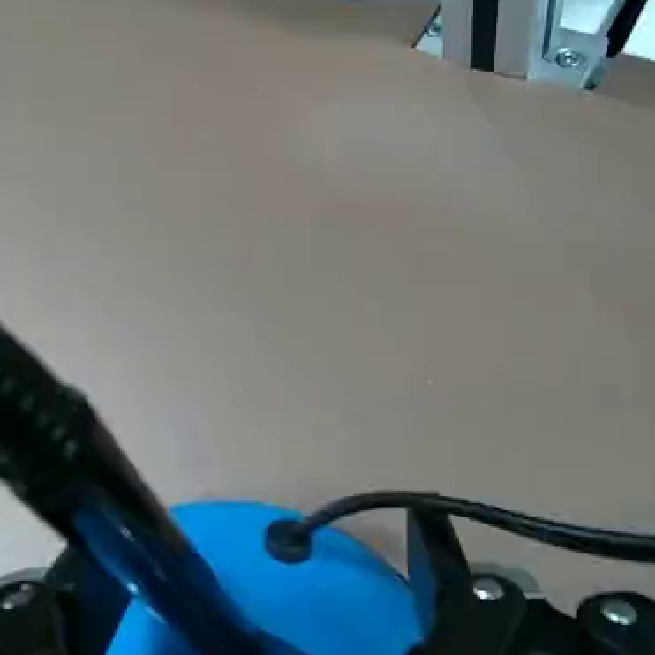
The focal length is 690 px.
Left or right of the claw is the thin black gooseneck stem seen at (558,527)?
Right

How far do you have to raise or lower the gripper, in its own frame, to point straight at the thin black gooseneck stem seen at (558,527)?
Down 0.7 inches

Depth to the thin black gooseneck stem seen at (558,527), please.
About 7.3 inches

